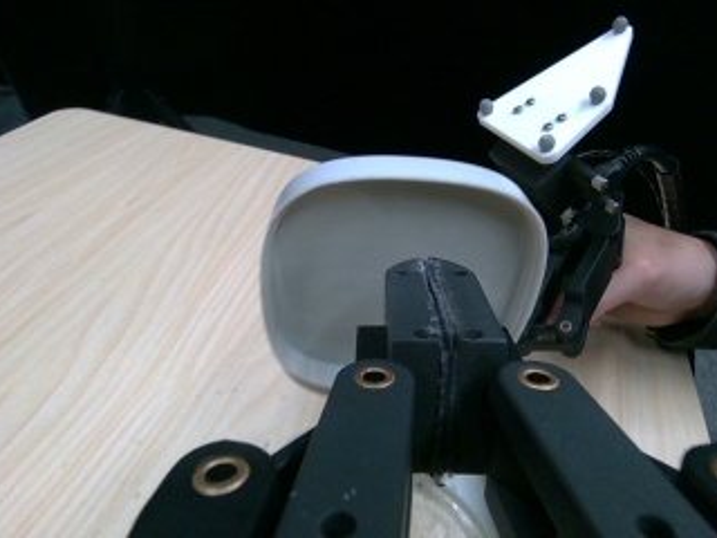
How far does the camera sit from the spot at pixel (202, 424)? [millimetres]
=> 257
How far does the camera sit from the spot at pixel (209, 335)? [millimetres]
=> 302
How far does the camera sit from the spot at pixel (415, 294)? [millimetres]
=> 95
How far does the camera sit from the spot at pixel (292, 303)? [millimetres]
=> 139
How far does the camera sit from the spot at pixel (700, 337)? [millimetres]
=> 269
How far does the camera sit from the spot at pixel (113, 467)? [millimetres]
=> 237
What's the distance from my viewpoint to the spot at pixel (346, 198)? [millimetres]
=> 116
